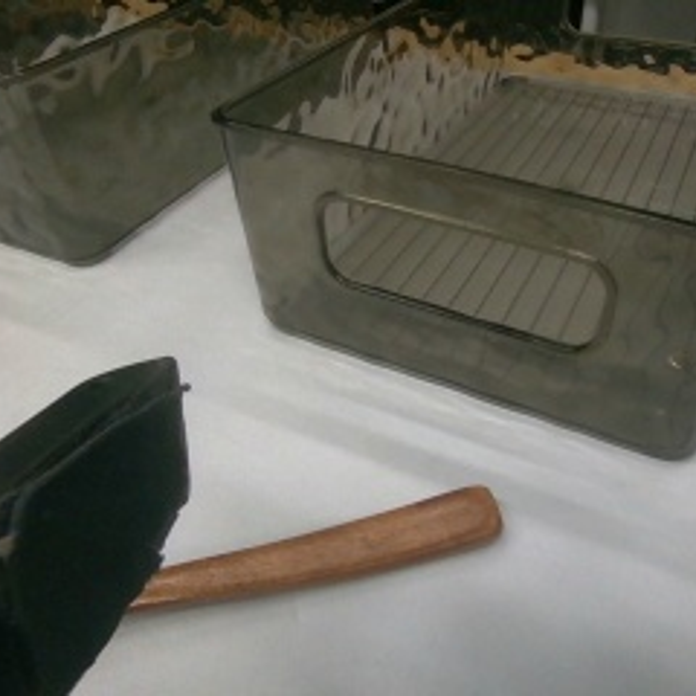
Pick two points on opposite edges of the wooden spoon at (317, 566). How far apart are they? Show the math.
Actual size ~ 1.3 cm
Opposite edges: (309, 534), (322, 584)
Size in the image = sqrt((322 - 309)**2 + (584 - 534)**2) = 52 px
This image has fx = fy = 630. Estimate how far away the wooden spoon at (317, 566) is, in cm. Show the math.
Depth = focal length * actual size / size in the image = 630 * 1.3 / 52 = 15.8 cm
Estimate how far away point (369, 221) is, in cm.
26.7
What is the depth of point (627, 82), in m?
0.368
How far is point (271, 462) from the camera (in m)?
0.184
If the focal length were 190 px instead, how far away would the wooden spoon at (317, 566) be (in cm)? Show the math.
Depth = focal length * actual size / size in the image = 190 * 1.3 / 52 = 4.8 cm
